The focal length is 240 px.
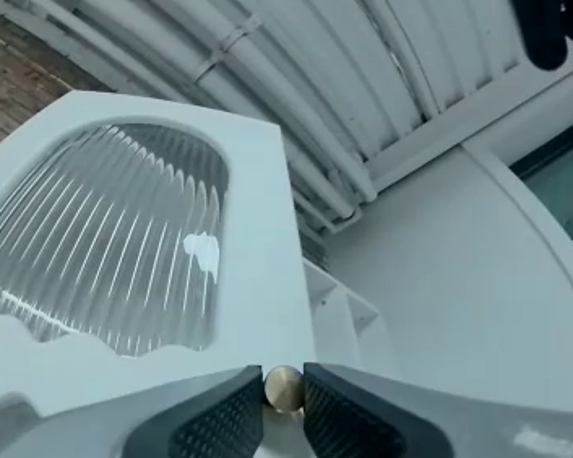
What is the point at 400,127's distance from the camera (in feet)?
4.58

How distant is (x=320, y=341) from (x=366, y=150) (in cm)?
128.5

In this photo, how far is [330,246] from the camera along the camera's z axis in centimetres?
158.8

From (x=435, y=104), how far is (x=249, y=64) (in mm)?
1170

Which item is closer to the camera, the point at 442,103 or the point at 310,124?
the point at 310,124

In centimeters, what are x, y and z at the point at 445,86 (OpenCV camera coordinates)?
(93.3, -85.3, 120.1)

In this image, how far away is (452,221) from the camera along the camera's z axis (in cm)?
111.4

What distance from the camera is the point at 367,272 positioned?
1309mm

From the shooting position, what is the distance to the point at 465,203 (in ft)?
3.63

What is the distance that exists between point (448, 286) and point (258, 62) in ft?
3.93

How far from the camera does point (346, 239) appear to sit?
5.010ft

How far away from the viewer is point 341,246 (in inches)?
60.07

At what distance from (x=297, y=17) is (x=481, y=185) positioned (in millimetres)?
1228

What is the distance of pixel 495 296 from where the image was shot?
2.698 feet

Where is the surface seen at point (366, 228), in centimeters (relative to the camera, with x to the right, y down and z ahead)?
(48.9, -0.8, 146.6)

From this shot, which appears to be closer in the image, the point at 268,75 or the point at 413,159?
the point at 268,75

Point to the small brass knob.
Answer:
[281, 388]

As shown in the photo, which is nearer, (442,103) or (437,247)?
(437,247)
